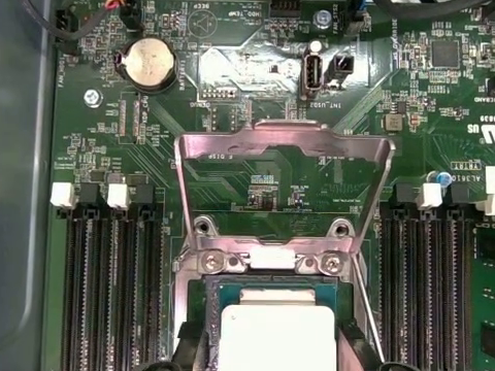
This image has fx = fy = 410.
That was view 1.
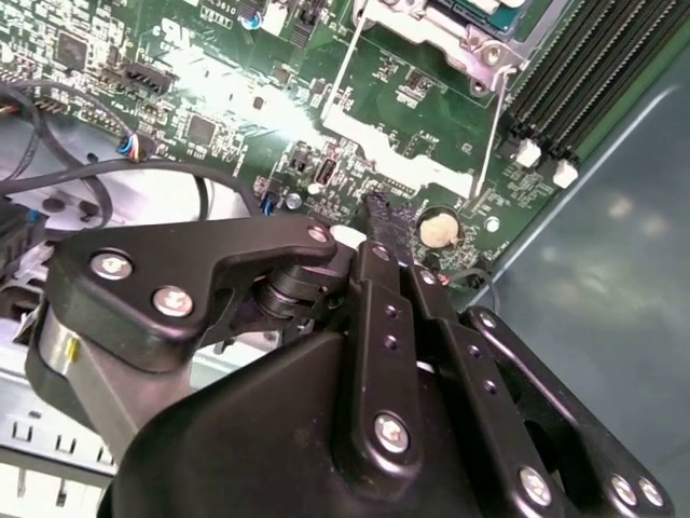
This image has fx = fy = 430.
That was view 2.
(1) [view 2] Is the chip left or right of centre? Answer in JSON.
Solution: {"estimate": "left"}
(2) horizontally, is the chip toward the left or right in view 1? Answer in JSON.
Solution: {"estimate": "right"}
